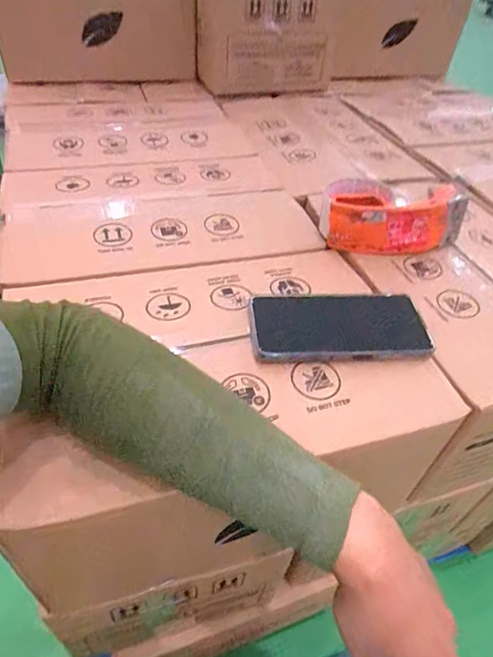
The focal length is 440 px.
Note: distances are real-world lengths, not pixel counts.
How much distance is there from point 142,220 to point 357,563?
42.1 cm

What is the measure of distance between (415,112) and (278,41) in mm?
291

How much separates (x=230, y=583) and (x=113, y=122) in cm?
69.4

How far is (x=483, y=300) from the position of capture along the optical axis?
0.467m

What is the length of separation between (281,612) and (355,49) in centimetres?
104.1

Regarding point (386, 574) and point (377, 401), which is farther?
point (377, 401)

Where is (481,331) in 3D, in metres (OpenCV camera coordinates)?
(0.230, 0.003, 0.435)

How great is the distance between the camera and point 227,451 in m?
0.281

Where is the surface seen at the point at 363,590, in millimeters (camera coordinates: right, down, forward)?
(70, 158, 268)

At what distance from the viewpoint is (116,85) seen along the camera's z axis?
2.965 ft

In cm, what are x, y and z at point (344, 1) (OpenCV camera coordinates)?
(18.0, -60.1, 81.8)

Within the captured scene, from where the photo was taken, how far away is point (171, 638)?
0.539 metres

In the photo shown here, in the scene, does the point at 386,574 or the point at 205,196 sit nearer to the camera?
the point at 386,574

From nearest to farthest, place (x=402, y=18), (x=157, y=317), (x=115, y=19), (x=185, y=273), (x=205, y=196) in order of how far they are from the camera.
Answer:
(x=157, y=317), (x=185, y=273), (x=205, y=196), (x=115, y=19), (x=402, y=18)

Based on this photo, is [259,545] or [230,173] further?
[230,173]

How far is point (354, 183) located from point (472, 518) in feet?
1.591

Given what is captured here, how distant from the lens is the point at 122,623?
459 mm

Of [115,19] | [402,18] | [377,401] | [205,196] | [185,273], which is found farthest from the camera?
[402,18]

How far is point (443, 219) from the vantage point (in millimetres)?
497

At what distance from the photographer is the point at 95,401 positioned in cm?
28.5

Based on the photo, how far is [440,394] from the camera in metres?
0.378

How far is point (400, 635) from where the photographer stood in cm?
28.3

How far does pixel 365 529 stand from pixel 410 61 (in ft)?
3.785
